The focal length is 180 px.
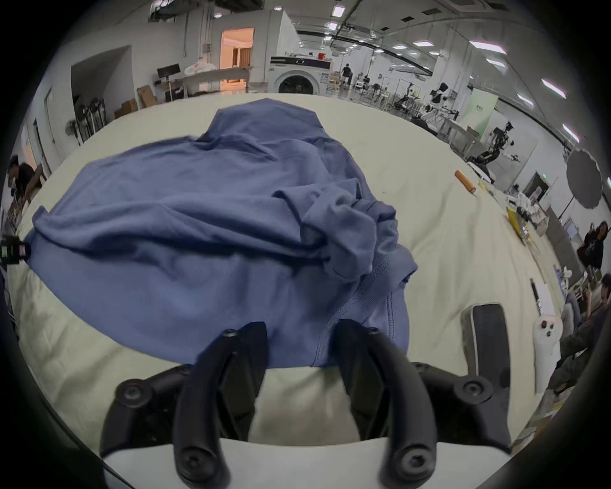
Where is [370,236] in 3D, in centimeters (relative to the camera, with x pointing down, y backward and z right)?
(-0.8, -15.2, 5.7)

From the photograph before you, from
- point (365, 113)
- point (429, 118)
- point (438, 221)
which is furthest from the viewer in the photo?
point (429, 118)

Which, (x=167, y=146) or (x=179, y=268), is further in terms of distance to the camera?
(x=167, y=146)

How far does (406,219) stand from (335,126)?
0.29 m

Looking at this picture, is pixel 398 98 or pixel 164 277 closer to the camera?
pixel 164 277

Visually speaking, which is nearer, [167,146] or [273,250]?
[273,250]

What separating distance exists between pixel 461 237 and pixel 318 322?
8.34 inches

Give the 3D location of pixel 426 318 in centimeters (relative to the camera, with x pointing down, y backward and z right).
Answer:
(5.8, -11.6, 9.6)

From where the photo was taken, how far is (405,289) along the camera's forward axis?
0.13 meters

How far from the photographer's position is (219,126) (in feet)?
0.70

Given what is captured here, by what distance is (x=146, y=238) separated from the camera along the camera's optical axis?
130mm

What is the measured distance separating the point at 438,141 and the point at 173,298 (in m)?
1.02

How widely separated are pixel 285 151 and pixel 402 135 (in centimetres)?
43.7

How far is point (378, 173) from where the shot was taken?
0.767 feet

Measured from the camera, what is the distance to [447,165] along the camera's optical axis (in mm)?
366

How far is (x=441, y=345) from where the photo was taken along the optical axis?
102mm

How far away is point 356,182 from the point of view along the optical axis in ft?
0.75

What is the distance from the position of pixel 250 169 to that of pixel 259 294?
5.53 inches

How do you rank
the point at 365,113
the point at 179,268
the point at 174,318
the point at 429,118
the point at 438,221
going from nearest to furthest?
1. the point at 174,318
2. the point at 179,268
3. the point at 438,221
4. the point at 365,113
5. the point at 429,118

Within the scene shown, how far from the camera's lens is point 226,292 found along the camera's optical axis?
16.6 cm

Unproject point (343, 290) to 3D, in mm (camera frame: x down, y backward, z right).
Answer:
(43, -164, 36)

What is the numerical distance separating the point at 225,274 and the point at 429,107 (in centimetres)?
526.5
